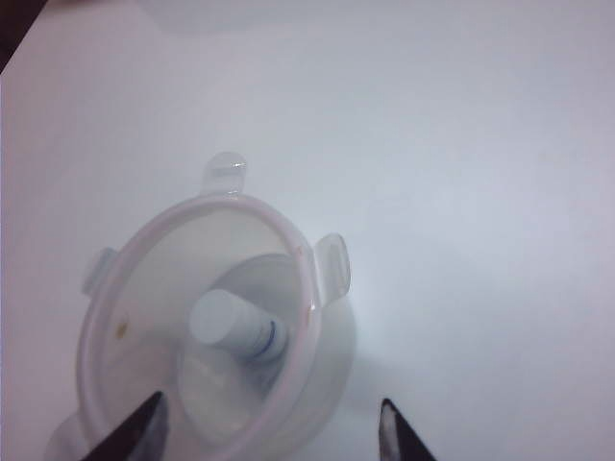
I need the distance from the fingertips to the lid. 176 mm.
